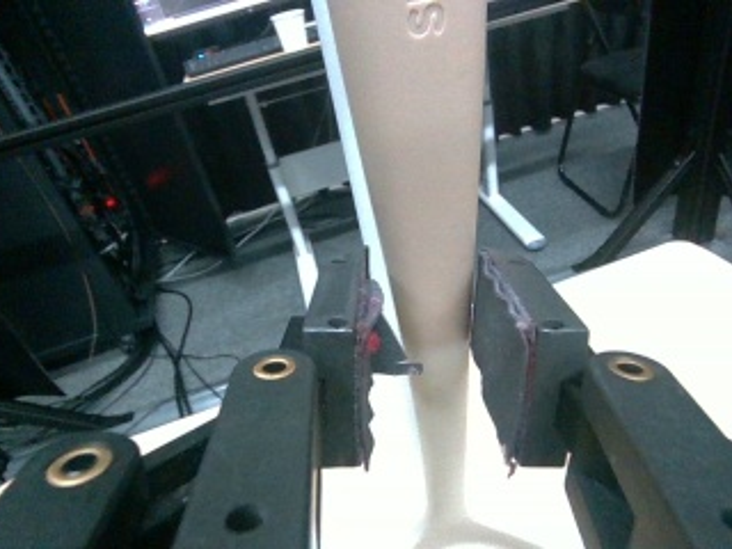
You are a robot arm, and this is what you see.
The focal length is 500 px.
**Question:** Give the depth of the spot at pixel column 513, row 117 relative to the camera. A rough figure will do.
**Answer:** 2.3 m

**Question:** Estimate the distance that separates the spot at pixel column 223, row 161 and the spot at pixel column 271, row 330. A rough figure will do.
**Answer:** 0.8 m

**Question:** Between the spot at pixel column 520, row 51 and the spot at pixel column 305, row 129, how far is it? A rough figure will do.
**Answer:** 1.0 m

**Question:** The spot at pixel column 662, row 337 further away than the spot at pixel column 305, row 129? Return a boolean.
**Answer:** false

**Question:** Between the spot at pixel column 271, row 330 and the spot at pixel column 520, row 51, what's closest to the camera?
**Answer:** the spot at pixel column 271, row 330

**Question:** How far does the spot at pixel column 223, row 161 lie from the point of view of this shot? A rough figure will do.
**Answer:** 1.9 m

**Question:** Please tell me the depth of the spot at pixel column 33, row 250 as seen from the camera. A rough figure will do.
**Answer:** 1.4 m

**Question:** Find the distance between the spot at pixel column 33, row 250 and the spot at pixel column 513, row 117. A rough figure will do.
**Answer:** 1.9 m

